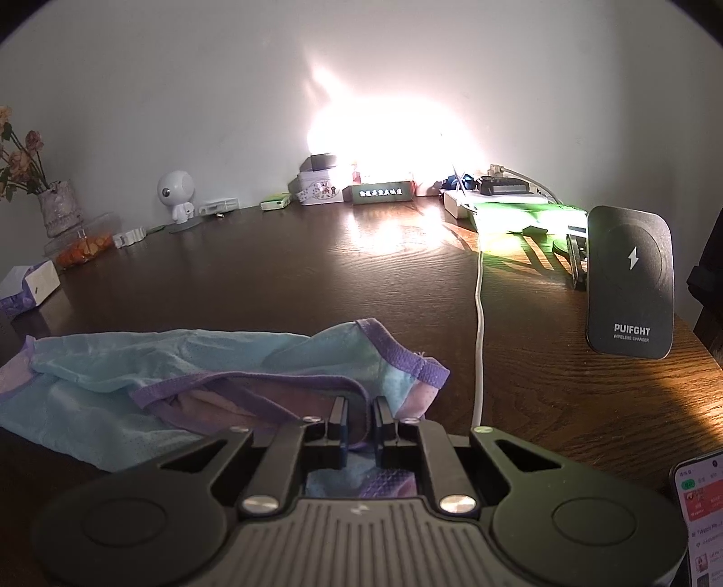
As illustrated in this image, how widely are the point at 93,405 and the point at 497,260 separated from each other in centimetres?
37.7

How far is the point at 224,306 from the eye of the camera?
0.308 metres

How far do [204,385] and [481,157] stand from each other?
0.630 metres

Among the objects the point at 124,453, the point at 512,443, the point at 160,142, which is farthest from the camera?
the point at 160,142

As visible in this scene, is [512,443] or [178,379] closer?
[512,443]

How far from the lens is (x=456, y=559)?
0.043 m

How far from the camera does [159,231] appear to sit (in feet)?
2.246

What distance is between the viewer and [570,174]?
1.790 feet

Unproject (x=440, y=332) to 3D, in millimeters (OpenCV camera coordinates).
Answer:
(57, 4, 236)

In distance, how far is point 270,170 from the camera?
649 mm

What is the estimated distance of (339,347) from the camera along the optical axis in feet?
0.618

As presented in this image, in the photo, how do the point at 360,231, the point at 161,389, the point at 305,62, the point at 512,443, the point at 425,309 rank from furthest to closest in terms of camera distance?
the point at 305,62
the point at 360,231
the point at 425,309
the point at 161,389
the point at 512,443

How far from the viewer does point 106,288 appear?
16.80 inches

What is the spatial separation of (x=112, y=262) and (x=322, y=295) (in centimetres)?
55.0

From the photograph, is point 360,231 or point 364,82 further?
point 364,82

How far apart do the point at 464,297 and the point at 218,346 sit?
0.198 metres

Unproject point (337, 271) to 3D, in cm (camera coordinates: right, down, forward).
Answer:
(-2.3, -5.7, 34.1)

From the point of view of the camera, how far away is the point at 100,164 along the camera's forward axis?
2.136ft

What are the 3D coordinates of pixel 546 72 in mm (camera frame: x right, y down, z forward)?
(363, -497, 437)

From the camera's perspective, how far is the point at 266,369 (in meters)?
0.214

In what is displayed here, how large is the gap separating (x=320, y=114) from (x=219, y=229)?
30.1 cm

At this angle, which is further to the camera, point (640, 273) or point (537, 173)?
point (537, 173)

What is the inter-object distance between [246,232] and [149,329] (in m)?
0.270
